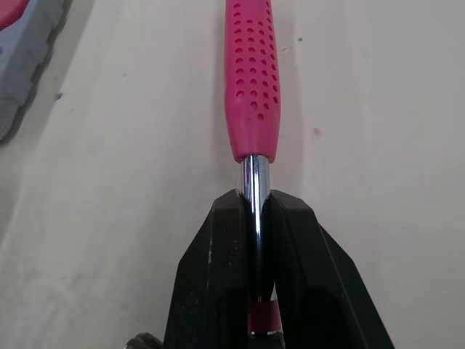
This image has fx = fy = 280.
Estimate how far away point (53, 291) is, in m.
0.116
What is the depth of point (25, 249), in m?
0.122
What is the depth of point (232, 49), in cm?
11.5
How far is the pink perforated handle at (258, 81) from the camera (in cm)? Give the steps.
Real size ≈ 2.1 cm
Edge pixels: (225, 81), (278, 81)
Apparent size = 278 - 225 = 53 px
Depth = focal length * real size / apparent size = 280 * 2.1 / 53 = 11.1 cm
